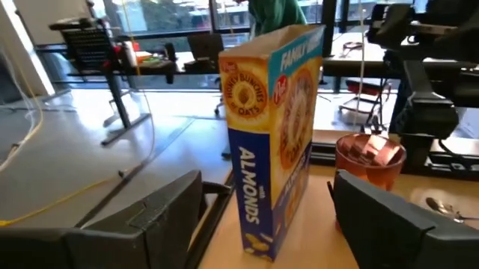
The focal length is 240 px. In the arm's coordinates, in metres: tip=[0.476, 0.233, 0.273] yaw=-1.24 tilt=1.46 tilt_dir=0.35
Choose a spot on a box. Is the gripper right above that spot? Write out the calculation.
Box: at (269, 142)
Spot straight below the gripper: below the image
Offset right in the image ~ 0.013 m
Offset up in the image ~ 0.137 m
Image right, in the arm's axes = (cos(yaw), sin(yaw)) = (cos(-1.24), sin(-1.24)) = (0.325, -0.946)
Image up, in the arm's axes = (-sin(yaw), cos(yaw)) = (0.946, 0.325)
Move = offset right * image right + offset up * image up = 0.013 * (0.325, -0.946) + 0.137 * (0.946, 0.325) = (0.134, 0.032) m
New position = tip + move = (0.476, 0.233) + (0.134, 0.032) = (0.610, 0.265) m
Distance to move = sqrt(0.134**2 + 0.032**2) = 0.138 m
Lined up (within 0.02 m)? 0.138 >= 0.02, so no
